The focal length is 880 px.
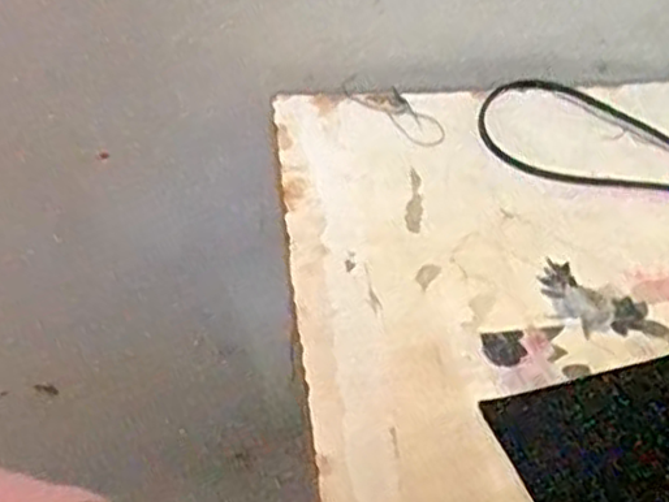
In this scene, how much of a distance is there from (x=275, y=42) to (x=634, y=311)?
234mm

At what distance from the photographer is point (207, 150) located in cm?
53.4

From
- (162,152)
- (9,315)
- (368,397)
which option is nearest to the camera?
(368,397)

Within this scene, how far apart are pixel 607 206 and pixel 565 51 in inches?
3.96

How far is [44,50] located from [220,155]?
0.121m

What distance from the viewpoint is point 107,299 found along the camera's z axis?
0.608m

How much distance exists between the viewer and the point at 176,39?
47.6 centimetres

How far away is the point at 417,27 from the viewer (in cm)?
48.2

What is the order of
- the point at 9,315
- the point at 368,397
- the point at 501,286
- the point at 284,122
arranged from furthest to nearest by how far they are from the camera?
the point at 9,315 → the point at 284,122 → the point at 501,286 → the point at 368,397

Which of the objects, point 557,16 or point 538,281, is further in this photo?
point 557,16

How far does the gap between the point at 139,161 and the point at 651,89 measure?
0.998 ft

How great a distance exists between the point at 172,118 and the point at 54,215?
0.095 meters

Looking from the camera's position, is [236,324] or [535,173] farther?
[236,324]

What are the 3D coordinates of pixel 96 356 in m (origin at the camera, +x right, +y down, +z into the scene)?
(-0.175, 0.078, 0.648)

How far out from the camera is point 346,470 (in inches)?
14.36

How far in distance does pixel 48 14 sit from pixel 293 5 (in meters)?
0.126

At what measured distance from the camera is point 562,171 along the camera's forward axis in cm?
47.3

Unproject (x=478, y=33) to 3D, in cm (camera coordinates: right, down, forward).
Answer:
(7.9, -12.0, 48.8)

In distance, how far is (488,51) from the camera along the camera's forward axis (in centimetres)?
49.6

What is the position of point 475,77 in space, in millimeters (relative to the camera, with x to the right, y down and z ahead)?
(80, -99, 506)

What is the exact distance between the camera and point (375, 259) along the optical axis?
429 mm

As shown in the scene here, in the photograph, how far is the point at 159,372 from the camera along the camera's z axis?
67.6 centimetres

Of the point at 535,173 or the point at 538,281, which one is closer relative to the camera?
the point at 538,281
